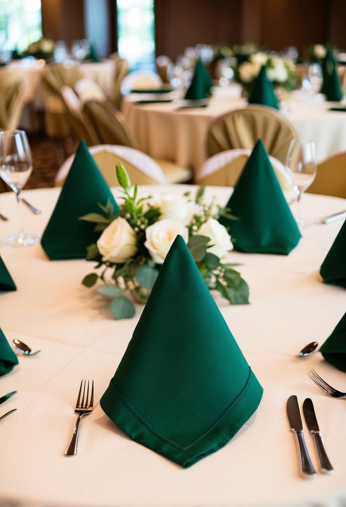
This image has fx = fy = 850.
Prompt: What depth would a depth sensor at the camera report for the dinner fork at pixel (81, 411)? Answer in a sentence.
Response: It's 1.2 m away.

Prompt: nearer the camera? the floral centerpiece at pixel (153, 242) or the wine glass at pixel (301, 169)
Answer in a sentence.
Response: The closer one is the floral centerpiece.

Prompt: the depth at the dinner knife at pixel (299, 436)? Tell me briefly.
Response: 1.1 m, roughly.

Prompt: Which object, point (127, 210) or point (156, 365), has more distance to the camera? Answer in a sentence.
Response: Point (127, 210) is the more distant one.

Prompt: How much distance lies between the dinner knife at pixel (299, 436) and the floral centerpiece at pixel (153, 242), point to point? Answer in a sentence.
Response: That's roughly 0.4 m.

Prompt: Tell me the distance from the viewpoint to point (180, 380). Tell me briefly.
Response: Roughly 1.2 m from the viewpoint.

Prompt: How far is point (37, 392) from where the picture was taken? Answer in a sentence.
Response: The camera is 1.2 m from point (37, 392).

